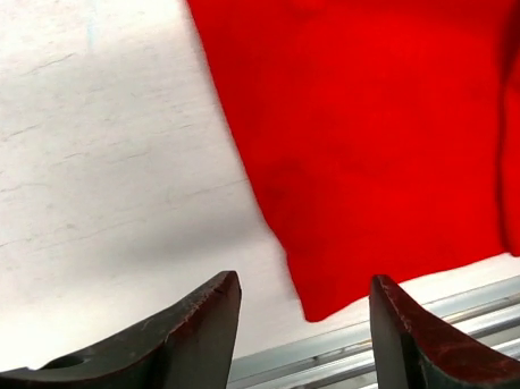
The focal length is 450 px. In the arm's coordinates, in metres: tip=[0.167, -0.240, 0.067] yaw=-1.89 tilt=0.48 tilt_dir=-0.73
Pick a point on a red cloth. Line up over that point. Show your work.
Red cloth: at (358, 69)
Where the gripper would land: (282, 220)
Gap right in the image: about 0.031 m
Gap up in the image: about 0.062 m
Image right, in the arm's axes = (cos(yaw), sin(yaw)) = (cos(-1.89), sin(-1.89)) = (-0.314, -0.949)
Image up, in the arm's axes = (-sin(yaw), cos(yaw)) = (0.949, -0.314)
Move = gap right * image right + gap up * image up = 0.031 * (-0.314, -0.949) + 0.062 * (0.949, -0.314) = (0.049, -0.049) m
Goal = tip + move = (0.167, -0.240) + (0.049, -0.049) = (0.216, -0.289) m
Length of the move = sqrt(0.049^2 + (-0.049)^2) = 0.069 m
Lined up before the move (within 0.02 m)? 0.069 >= 0.02, so no
